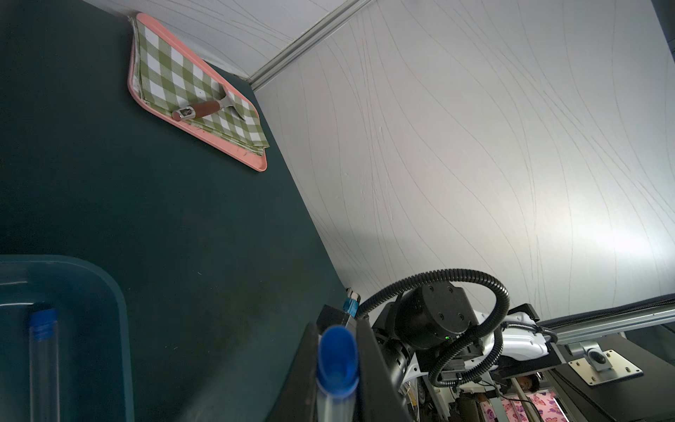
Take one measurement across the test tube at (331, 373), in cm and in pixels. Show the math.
Actual span ≈ 1.2 cm
Edge pixels: (317, 373), (358, 373)
Span in the image = 358 - 317 = 41 px
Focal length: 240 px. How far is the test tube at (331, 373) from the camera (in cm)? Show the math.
Depth = focal length × actual span / span in the image = 240 × 1.2 / 41 = 7.0 cm
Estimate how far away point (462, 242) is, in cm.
67.9
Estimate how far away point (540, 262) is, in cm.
63.4
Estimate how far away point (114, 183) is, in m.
0.294
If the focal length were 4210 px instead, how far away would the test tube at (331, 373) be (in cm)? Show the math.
Depth = focal length × actual span / span in the image = 4210 × 1.2 / 41 = 123.2 cm
